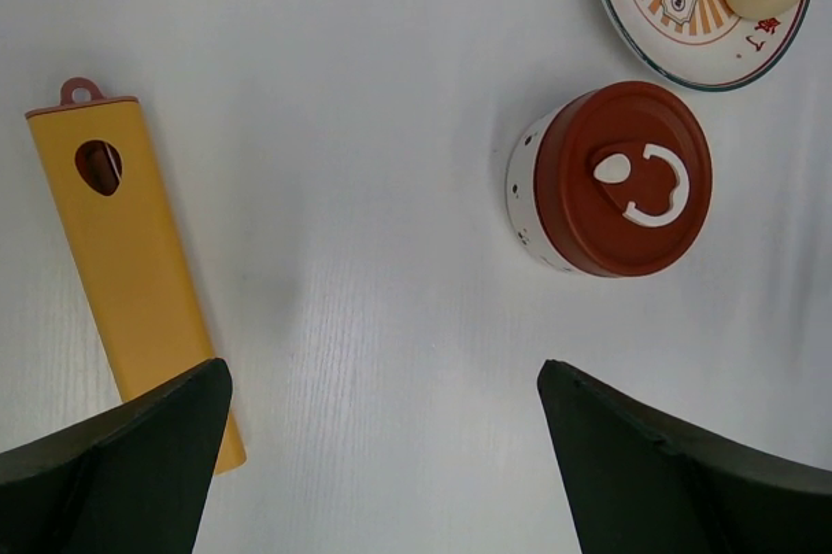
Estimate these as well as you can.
The left/right displacement of the patterned plate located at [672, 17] relative to the tool tip is 19.8 centimeters right.
The approach-axis offset between the TCP and the patterned plate is 32.3 centimeters.
Counting only the direction the gripper points, the lid located at [622, 184] is ahead of the jaw tips by 17.1 centimeters.
